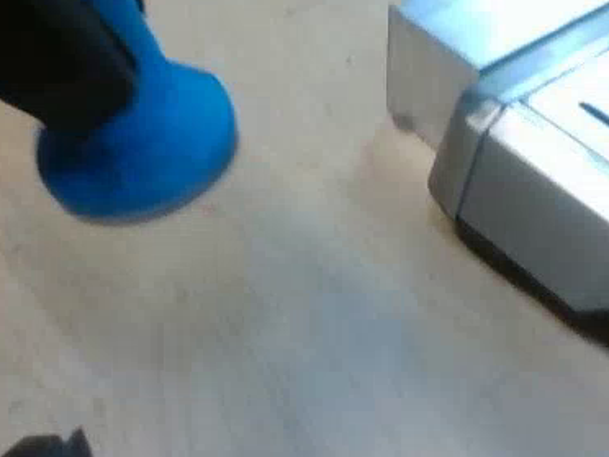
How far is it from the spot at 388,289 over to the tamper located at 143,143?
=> 13.4 cm
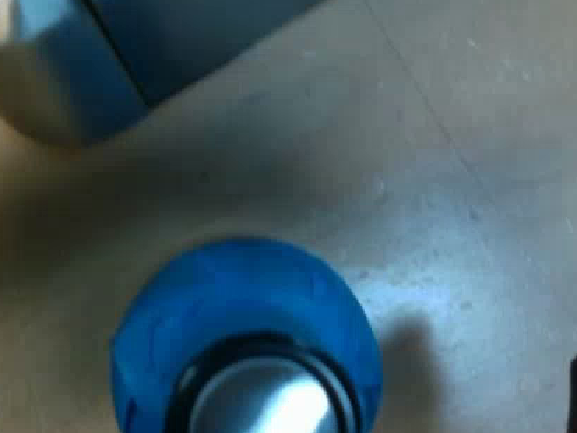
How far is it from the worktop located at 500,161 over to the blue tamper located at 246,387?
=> 9.6 cm
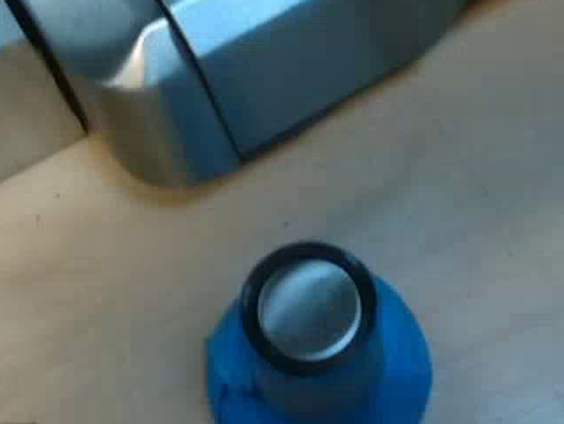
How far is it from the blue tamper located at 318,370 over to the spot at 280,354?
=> 0.7 cm
